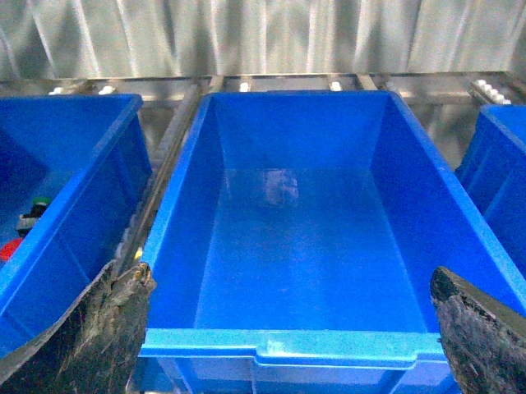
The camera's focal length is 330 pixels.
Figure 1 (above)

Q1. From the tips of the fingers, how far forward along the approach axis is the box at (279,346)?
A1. Roughly 0.078 meters.

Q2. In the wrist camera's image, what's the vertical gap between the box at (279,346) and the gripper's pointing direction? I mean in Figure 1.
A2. 0.143 meters down.

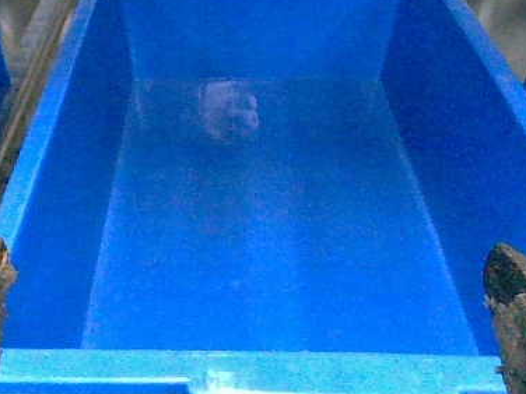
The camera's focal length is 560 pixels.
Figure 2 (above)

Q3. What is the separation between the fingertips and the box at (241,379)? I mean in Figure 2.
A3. Roughly 0.164 meters.

